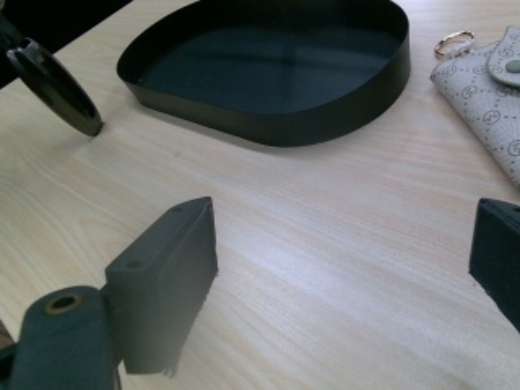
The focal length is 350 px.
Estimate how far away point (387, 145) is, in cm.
22.1
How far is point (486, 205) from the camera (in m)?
0.093
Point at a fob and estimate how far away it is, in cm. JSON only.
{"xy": [51, 77], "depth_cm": 28.2}
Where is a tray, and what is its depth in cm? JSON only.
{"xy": [278, 124], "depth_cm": 22.8}
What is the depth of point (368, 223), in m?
0.190
